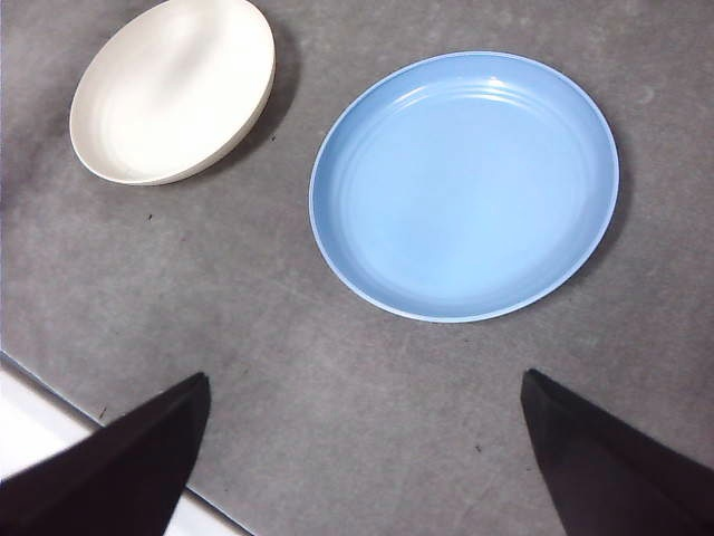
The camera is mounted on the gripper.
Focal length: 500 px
what's the forward distance to the blue plate at (463,184) from the fingertips along the gripper's pointing direction
[a] 141 mm
[b] 81 mm
[c] 47 mm
[d] 243 mm
[d]
How far forward must the end effector still travel before its fingertips draw level with the white plate at (173,89)?
[a] 387 mm
[b] 697 mm
[a]
I'm trying to aim at the white plate at (173,89) — tell me the sideways and up/down shift.
[a] 176 mm to the left / 55 mm down
[b] 176 mm to the right / 55 mm down
[c] 176 mm to the right / 55 mm up
[d] 176 mm to the left / 55 mm up
[d]
In this picture, the blue plate at (463,184) is left of the gripper or right?
[a] right
[b] left
[a]
